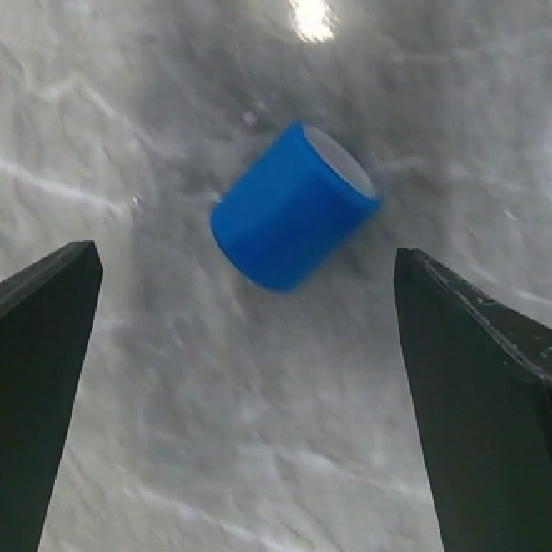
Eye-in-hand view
**Question:** Give me the side offset to the blue marker pen, measured from the fingertips.
**Answer:** Right: 1.2 cm.

**Question:** the depth at the blue marker pen?
Options: 4.2 cm | 7.7 cm | 14.1 cm
**Answer:** 14.1 cm

